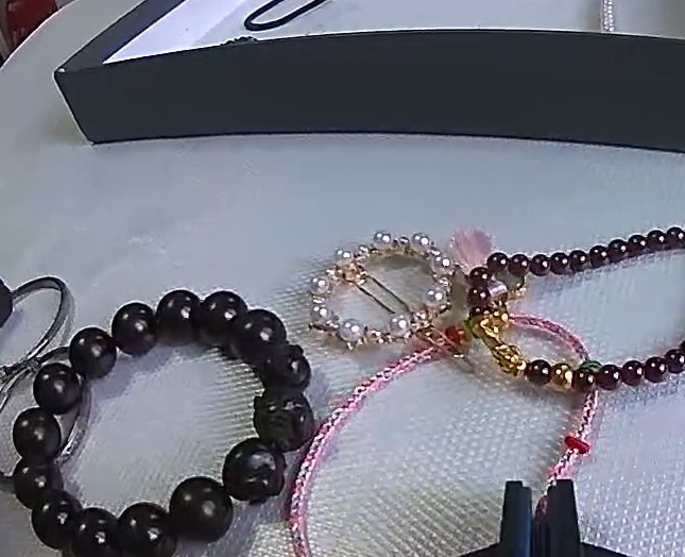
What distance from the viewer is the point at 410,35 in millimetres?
199

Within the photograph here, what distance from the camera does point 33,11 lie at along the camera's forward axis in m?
2.015

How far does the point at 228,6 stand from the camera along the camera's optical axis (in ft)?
1.258

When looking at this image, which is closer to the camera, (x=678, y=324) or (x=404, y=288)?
(x=678, y=324)

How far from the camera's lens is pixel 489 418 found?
0.140 m

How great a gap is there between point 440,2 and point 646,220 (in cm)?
19.2

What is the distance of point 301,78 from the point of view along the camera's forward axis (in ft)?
0.749

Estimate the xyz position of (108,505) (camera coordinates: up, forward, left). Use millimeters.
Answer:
(-54, 153, 63)

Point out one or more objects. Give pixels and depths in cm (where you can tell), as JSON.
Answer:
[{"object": "pearl hair clip", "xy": [381, 292], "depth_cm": 17.7}, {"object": "dark red bead bracelet", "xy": [647, 298]}, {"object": "pink cord bracelet", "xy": [371, 415]}]

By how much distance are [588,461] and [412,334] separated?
2.16 inches

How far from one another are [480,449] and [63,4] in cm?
258.7

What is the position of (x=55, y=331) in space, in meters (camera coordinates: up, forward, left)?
(-0.015, 0.209, 0.100)

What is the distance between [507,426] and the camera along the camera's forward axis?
0.451ft

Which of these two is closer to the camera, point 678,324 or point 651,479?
point 651,479

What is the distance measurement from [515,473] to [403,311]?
55 millimetres

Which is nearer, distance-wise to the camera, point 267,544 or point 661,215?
point 267,544

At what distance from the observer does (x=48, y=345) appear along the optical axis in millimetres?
205

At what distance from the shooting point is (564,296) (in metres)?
0.159
